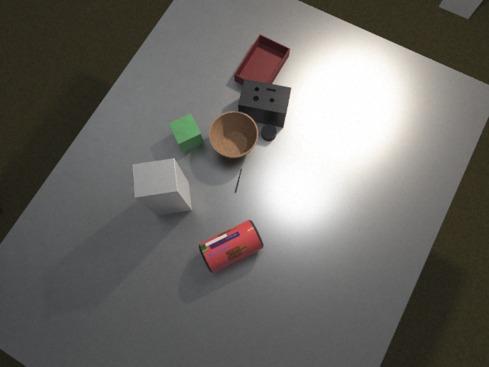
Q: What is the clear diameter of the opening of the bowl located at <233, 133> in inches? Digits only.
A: 4
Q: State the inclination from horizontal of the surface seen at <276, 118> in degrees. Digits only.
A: 90
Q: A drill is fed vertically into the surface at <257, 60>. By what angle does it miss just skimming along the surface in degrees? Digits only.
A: 90
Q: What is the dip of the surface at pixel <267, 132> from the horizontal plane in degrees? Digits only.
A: 1
